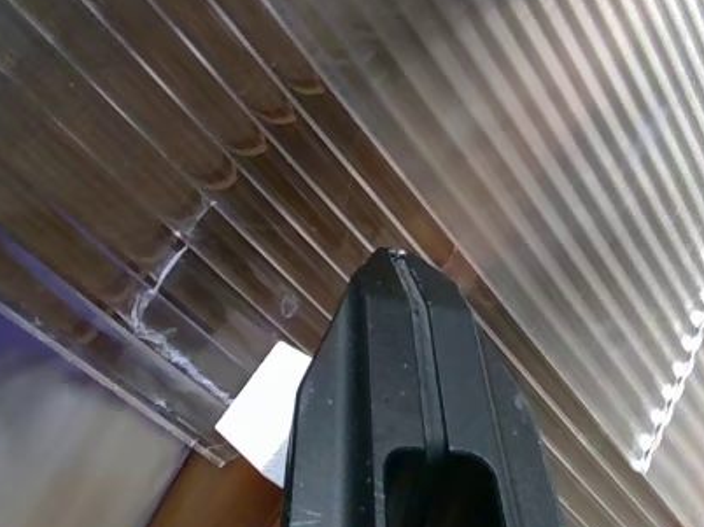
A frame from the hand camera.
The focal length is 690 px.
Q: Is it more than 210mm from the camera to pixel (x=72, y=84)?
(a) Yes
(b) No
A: (b)
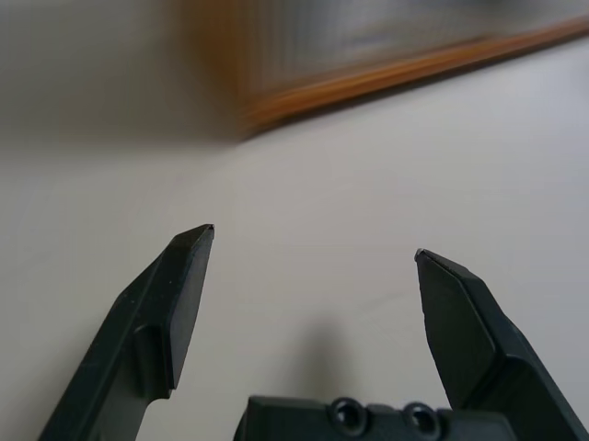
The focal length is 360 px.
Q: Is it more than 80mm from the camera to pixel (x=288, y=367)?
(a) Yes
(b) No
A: (a)
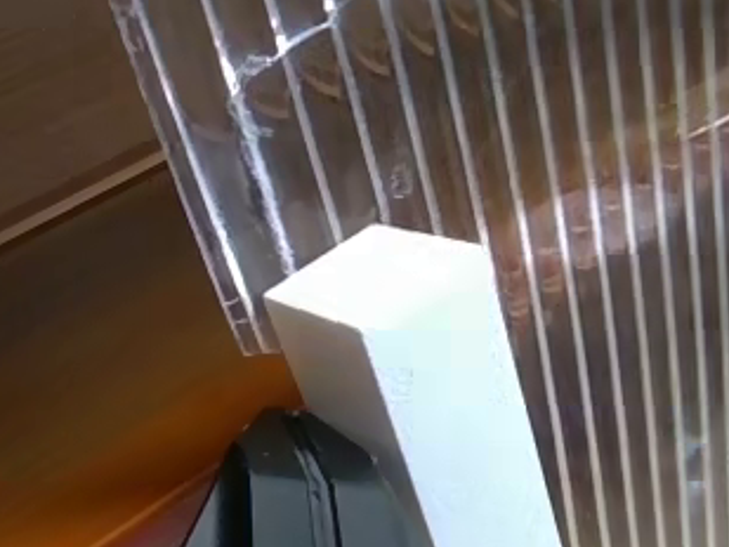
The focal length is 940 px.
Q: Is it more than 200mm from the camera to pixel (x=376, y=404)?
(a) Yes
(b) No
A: (b)
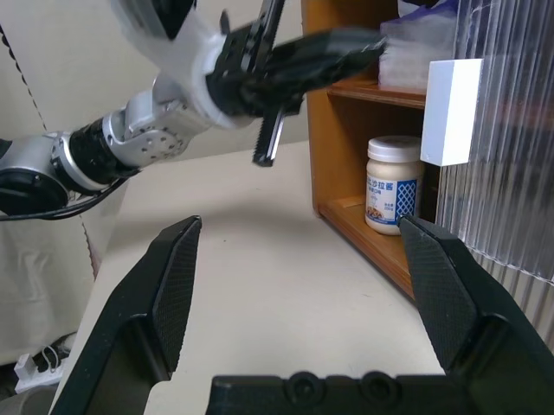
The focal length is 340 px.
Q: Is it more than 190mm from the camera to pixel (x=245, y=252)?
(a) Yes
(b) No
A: (a)
